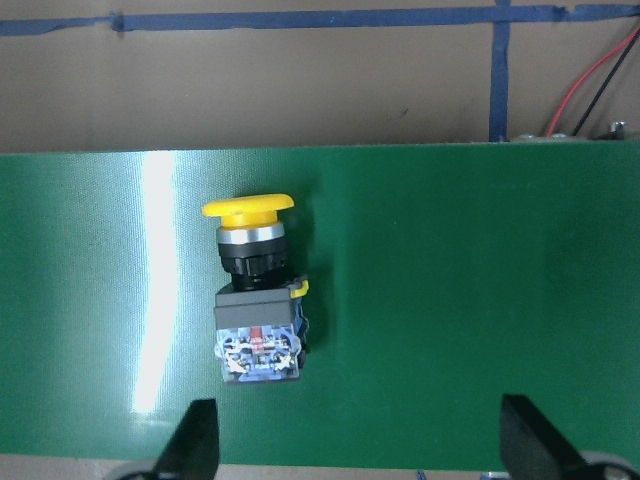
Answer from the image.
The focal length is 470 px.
For a straight-on approach to the yellow cap @ (x=241, y=212), shift the end effector 5 centimeters to the left and 6 centimeters up.
The approach depth from the fingertips to the yellow cap @ (x=241, y=212) is about 4 centimeters.
